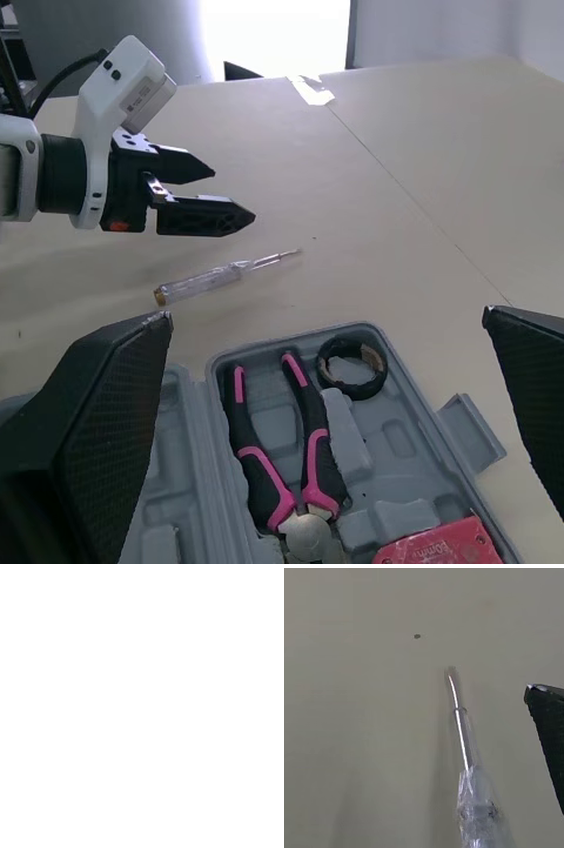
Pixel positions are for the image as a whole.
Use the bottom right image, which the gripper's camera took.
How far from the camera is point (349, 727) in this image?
155 millimetres

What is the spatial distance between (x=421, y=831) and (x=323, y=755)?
4.3cm

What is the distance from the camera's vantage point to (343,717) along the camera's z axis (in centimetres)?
15.8

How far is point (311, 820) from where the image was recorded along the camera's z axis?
5.30 inches

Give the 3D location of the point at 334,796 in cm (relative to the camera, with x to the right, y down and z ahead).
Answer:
(-3.1, 3.0, 14.1)

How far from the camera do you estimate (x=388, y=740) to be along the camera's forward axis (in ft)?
0.507

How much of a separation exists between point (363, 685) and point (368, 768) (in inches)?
1.45

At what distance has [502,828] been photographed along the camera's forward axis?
0.138m

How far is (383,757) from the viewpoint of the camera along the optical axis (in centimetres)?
15.1

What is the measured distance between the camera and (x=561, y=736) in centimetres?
9.4

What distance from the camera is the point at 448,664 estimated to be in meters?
0.177

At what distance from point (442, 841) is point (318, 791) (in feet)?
0.144

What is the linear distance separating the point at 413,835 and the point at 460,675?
68 millimetres

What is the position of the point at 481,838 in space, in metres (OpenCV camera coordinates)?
(0.017, 0.041, 0.136)

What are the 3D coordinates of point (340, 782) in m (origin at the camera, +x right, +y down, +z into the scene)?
(-0.030, 0.026, 0.144)

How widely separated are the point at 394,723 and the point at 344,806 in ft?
0.121

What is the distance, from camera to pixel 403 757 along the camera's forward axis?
151 mm

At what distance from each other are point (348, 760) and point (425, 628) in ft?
0.244
